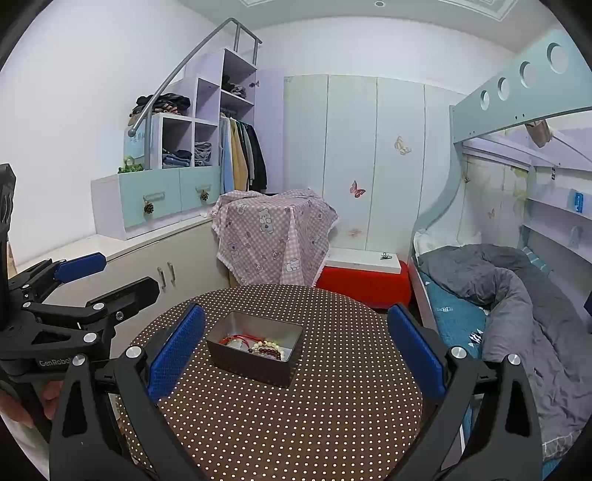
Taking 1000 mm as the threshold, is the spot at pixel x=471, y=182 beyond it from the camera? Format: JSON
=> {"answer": true}
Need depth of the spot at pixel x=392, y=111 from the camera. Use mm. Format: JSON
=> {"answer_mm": 1422}
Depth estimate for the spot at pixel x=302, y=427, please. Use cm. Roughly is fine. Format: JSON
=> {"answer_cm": 24}
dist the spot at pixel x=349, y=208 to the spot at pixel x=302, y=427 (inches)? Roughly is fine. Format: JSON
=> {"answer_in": 65}
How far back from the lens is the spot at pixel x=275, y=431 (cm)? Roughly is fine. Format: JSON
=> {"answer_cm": 23}
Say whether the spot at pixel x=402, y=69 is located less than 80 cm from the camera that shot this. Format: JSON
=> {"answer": false}
